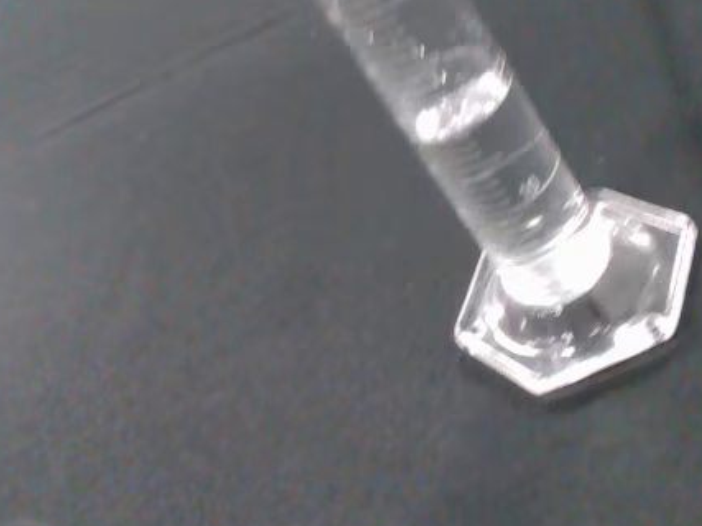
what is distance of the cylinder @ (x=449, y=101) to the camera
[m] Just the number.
0.204
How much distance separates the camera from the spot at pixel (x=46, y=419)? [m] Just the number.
0.342
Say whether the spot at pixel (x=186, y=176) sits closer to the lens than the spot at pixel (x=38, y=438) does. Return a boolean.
False
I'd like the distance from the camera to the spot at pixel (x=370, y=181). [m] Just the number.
0.338
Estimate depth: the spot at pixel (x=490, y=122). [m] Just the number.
0.207
